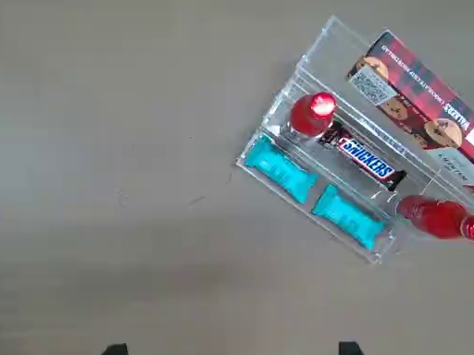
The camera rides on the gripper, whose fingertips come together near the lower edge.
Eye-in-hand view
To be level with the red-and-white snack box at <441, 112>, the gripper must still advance 257 mm.
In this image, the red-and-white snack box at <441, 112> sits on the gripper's right.
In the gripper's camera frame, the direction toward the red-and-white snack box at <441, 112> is up.
